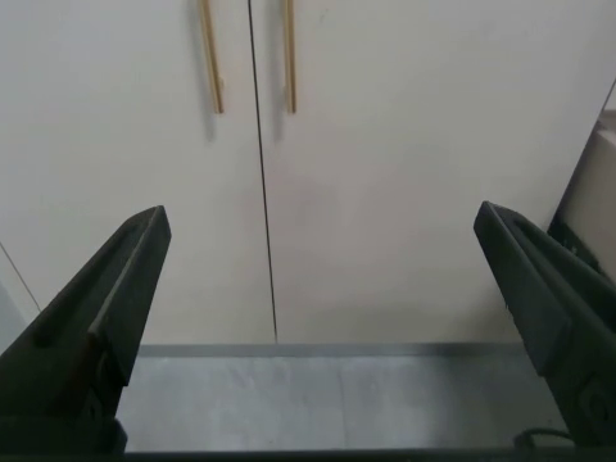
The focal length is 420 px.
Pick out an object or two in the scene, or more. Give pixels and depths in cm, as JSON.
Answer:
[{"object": "cabinet doors", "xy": [399, 153], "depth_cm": 52.0}]

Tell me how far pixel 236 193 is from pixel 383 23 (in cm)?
26.2

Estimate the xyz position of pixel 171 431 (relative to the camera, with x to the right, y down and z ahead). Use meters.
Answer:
(-0.250, 0.366, 0.744)

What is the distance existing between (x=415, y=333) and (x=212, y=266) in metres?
0.382

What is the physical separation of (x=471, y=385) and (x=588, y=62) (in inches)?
24.03

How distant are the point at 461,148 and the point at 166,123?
35.5 centimetres

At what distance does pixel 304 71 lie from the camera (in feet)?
1.473

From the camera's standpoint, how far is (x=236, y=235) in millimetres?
591

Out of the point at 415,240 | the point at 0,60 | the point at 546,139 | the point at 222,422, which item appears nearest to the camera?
the point at 0,60

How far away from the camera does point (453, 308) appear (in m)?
0.717

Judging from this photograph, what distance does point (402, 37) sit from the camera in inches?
17.03

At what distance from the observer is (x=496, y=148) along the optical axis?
0.522 meters

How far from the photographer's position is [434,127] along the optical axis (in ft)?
1.639

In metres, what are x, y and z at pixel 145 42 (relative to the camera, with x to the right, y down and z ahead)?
(-0.166, -0.192, 0.420)

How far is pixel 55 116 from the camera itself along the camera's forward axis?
463 mm

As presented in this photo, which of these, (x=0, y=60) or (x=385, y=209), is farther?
(x=385, y=209)

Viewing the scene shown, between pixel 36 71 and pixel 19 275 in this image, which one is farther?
pixel 19 275

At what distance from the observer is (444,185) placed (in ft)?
1.814
